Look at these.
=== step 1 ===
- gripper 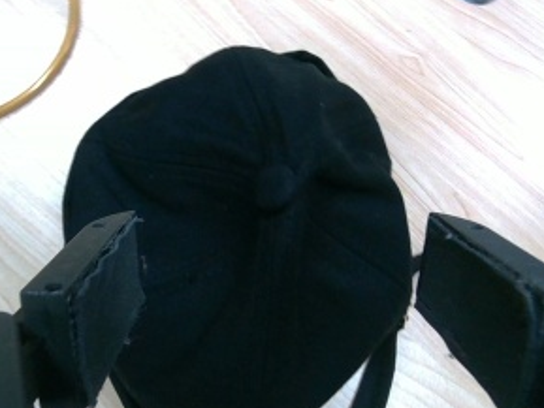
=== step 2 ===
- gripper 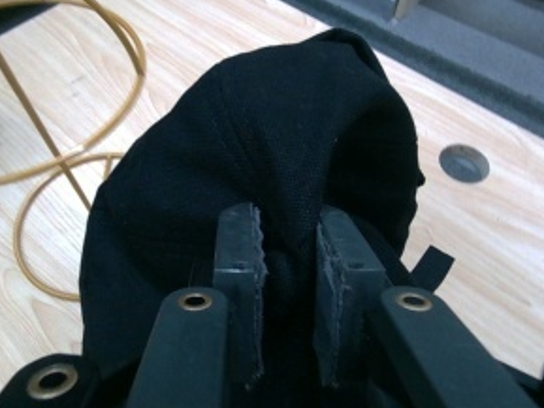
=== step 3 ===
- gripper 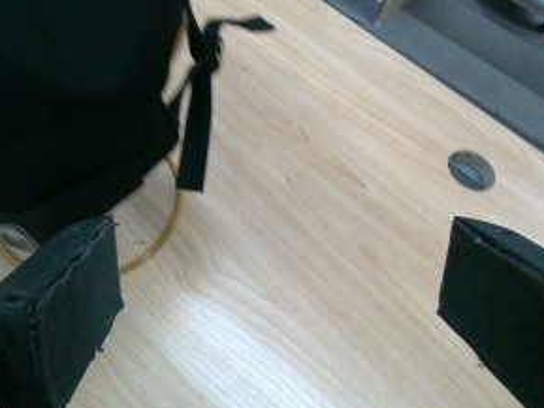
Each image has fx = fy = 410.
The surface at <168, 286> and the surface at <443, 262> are 24 cm apart.
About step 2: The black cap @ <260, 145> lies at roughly 11 cm from the camera.
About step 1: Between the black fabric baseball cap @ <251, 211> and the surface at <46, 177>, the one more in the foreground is the black fabric baseball cap @ <251, 211>.
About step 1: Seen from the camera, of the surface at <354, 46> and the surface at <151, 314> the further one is the surface at <354, 46>.
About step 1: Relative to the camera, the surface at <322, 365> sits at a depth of 16 cm.
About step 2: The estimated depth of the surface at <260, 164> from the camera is 11 cm.
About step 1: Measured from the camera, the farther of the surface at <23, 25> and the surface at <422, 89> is the surface at <422, 89>.
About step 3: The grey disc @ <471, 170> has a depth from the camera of 43 cm.
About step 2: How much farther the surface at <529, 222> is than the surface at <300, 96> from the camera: 28 cm.
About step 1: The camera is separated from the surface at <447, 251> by 9 cm.
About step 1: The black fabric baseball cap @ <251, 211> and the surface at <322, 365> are 7 cm apart.
